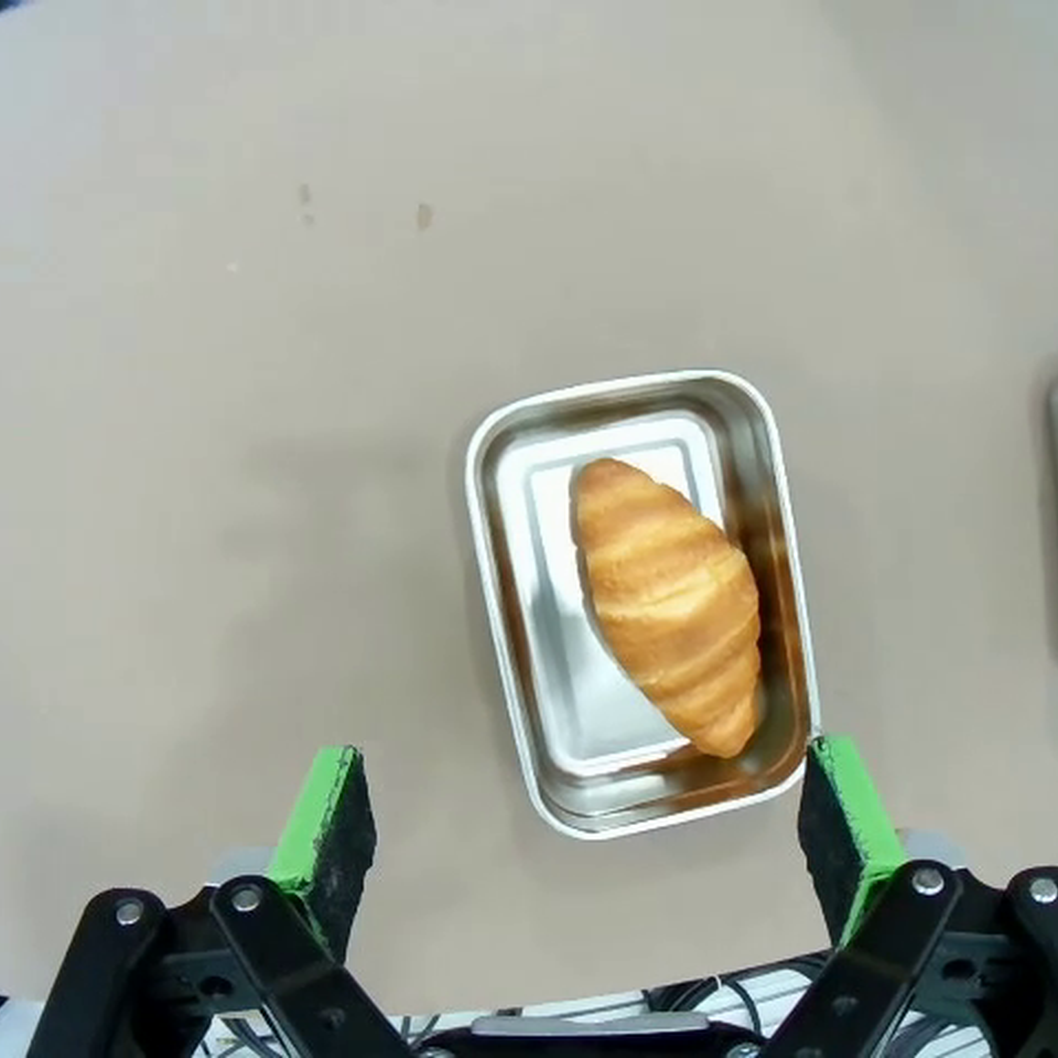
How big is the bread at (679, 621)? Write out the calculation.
Actual size ≈ 12.8 cm
Endpoints: (646, 474), (708, 751)
Apparent size = √((708 − 646)² + (751 − 474)²) = 284 px
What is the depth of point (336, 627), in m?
0.361
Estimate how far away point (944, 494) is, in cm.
38.1
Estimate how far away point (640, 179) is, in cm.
35.6
